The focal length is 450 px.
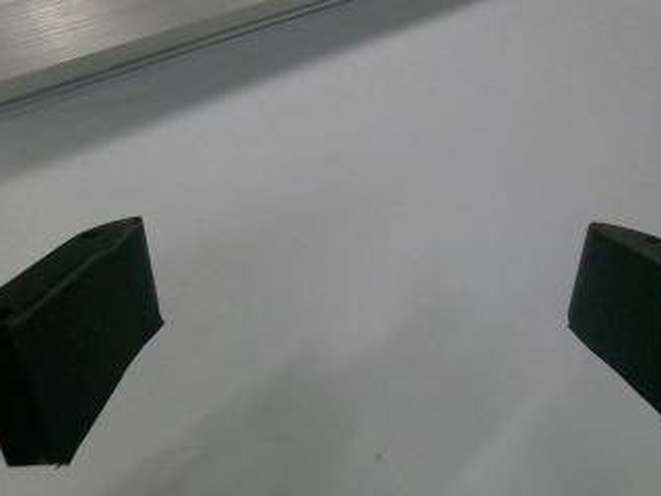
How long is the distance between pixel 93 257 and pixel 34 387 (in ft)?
0.074

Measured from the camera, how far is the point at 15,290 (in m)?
0.067

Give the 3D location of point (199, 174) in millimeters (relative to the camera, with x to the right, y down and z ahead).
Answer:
(-55, -31, 188)

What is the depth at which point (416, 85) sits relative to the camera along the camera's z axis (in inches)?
9.40

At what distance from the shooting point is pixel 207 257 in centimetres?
16.4

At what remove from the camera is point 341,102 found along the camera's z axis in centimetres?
22.6

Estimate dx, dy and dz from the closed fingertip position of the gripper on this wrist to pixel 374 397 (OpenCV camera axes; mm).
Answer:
(3, 44, 26)

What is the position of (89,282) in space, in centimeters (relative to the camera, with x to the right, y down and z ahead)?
(-4.0, 0.6, 7.4)

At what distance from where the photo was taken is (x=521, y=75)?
0.252 m

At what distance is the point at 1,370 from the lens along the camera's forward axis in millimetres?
61

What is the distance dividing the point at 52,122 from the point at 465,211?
0.187m

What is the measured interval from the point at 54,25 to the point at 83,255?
0.205m

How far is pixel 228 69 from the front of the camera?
235mm

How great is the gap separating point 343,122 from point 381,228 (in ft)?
0.216

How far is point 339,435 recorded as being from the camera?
0.426 feet

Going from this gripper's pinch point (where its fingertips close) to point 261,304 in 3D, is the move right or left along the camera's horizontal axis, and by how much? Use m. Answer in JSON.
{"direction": "left", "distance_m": 0.034}

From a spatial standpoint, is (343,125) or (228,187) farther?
(343,125)

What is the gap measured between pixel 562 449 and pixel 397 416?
1.96 inches

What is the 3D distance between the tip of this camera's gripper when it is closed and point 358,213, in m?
0.072

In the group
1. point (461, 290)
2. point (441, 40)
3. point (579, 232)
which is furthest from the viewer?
point (441, 40)

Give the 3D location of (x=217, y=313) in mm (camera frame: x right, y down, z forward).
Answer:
(-38, 22, 151)

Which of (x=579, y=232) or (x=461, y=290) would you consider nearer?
(x=461, y=290)

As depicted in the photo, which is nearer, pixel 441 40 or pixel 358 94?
pixel 358 94

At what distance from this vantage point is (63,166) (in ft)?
0.609

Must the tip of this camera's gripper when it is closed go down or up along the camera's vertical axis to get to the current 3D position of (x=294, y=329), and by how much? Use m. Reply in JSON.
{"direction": "down", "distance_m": 0.025}

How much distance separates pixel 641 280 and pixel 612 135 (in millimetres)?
185

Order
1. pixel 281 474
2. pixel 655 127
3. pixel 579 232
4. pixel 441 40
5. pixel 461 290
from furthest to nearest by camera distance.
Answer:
1. pixel 441 40
2. pixel 655 127
3. pixel 579 232
4. pixel 461 290
5. pixel 281 474
